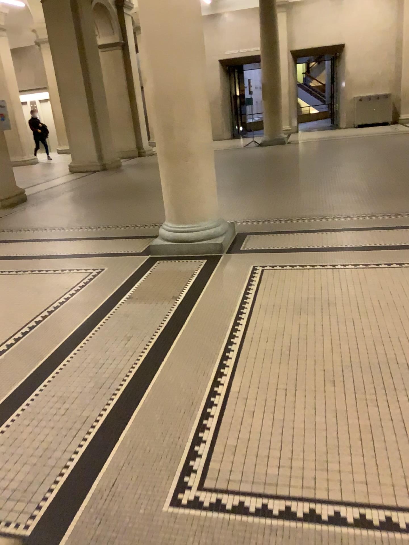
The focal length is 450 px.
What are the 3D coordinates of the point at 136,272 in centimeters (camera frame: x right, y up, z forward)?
(-57, -5, 387)

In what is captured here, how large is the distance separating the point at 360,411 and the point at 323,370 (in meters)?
0.33

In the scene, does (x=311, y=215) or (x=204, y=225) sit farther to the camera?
(x=311, y=215)

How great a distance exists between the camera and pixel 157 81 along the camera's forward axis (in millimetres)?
3932

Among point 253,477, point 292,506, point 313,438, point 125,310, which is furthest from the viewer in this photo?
point 125,310

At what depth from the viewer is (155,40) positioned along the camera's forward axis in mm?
3795

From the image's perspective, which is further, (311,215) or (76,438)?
(311,215)

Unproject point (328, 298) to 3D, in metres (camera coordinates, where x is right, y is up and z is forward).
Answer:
(0.84, -0.21, 3.05)

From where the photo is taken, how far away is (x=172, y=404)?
2135 mm

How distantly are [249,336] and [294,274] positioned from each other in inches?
39.2

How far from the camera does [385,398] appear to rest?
79.6 inches

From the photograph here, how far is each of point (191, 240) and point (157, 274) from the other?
2.24ft

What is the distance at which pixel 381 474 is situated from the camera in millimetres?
1619

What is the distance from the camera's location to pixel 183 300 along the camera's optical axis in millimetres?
3268

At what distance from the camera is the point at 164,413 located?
2.08 metres

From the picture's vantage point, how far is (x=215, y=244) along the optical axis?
4.28m

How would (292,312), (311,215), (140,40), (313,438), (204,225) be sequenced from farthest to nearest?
(311,215) > (204,225) > (140,40) > (292,312) > (313,438)

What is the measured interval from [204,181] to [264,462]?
114 inches

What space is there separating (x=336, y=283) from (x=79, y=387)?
1916 mm

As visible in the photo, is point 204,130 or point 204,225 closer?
point 204,130

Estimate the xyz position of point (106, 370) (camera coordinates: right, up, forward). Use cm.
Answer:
(-53, -57, 248)

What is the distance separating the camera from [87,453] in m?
1.85

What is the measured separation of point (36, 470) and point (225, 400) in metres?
0.85
